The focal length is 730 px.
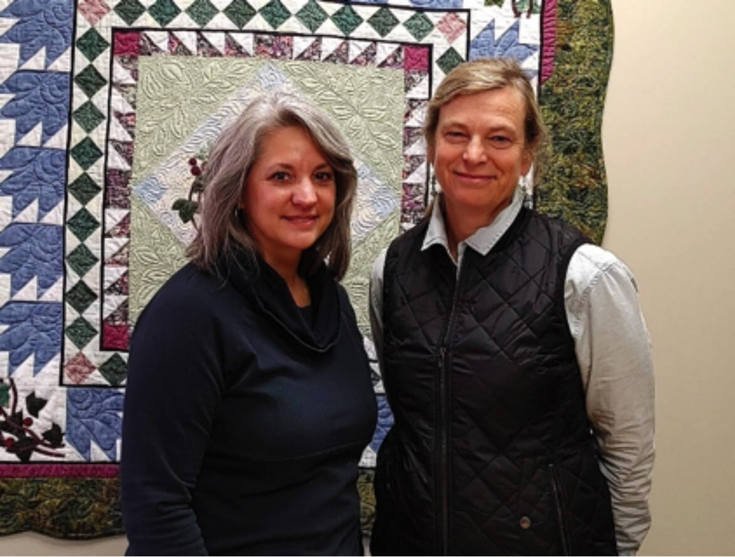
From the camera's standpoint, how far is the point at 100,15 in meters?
1.81

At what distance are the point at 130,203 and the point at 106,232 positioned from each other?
0.31 ft

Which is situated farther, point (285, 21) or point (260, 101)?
point (285, 21)

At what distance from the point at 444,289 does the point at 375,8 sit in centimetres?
89

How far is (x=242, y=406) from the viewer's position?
1.14 metres

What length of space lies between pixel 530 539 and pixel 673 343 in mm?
922

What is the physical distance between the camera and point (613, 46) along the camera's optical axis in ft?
6.25

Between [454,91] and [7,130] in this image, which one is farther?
[7,130]

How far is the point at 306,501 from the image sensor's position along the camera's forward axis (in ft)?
3.91

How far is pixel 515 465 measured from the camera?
4.10ft

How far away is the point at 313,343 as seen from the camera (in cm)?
124

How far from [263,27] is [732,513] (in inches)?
70.6

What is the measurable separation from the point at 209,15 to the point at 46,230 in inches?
26.7

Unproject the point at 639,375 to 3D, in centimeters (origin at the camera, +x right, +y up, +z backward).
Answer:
(48, -17, -129)

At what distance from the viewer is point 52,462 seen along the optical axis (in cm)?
181

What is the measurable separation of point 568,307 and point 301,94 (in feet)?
3.07

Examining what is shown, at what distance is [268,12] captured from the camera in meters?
1.85

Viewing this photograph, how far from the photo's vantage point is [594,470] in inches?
50.8

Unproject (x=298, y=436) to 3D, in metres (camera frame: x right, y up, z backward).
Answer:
(-0.11, -0.25, -1.15)

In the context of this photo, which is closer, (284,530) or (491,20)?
(284,530)

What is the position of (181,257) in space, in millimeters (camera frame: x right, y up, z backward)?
(-472, 53, -1844)
